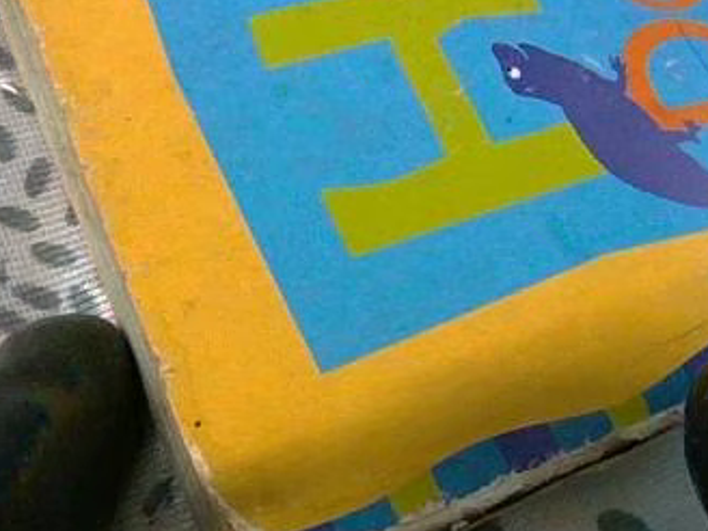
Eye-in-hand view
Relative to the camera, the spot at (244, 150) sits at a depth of 9.4 cm.
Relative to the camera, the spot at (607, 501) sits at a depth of 11.1 cm.
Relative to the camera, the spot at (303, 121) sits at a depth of 9.8 cm.
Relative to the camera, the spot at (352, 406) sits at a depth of 8.7 cm.
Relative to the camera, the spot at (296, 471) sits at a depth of 8.3 cm.
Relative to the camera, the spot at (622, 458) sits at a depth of 11.2 cm.
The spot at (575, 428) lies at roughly 9.7 cm from the camera.
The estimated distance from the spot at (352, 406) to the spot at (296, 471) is 0.9 cm.
